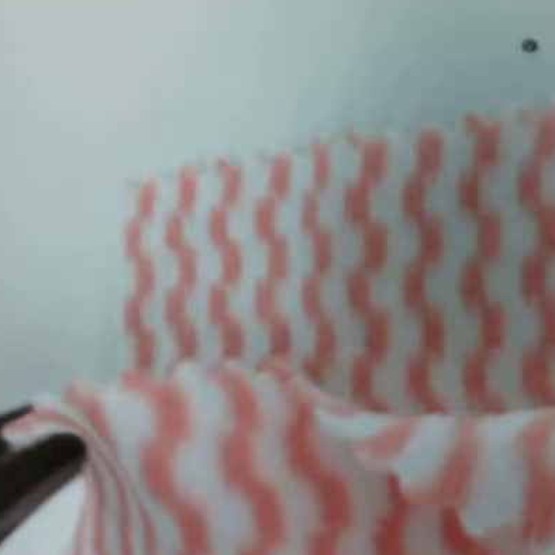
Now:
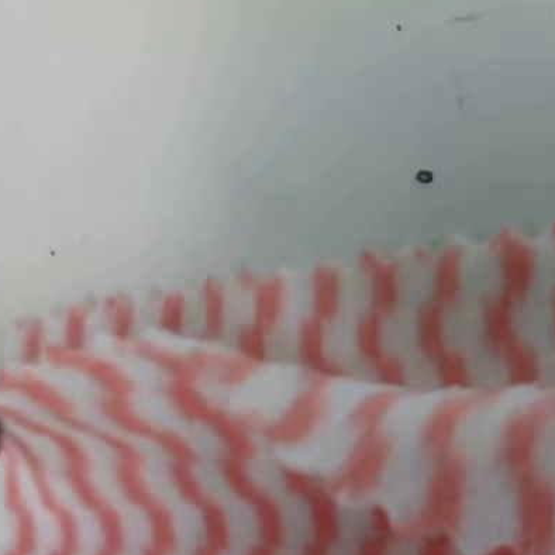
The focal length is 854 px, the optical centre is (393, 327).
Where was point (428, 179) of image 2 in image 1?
[533, 48]
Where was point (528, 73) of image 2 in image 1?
out of view
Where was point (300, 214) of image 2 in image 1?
[406, 81]
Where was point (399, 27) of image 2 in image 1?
out of view
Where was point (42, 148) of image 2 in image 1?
[158, 20]
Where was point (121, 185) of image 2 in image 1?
[234, 54]
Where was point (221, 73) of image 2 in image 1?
out of view
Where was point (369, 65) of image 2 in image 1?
out of view
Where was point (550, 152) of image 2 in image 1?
out of view
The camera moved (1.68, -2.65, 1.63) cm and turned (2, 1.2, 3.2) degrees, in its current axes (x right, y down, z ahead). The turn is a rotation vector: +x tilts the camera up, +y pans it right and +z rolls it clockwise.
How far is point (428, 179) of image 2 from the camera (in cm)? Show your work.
In image 1: (533, 48)
Lens distortion: small
Corrected for the turn = (533, 48) rotated by (-2, -1.2, -3.2) degrees = (499, 75)
Shift in y = 75 - 179 = -104 px
Pixels from centre = 75 - 327 = -252 px
Depth = (focal length * move down - pixels from centre * move ahead) / shift = (854 * (-2.65) - (-252) * 1.63) / (-104) = (-2263.1 - (-410.76)) / (-104) = -1852.34 / (-104) = 17.8 cm
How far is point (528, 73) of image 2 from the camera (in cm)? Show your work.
In image 1: out of view, so can't triangulate
Estimated depth: about 17.6 cm
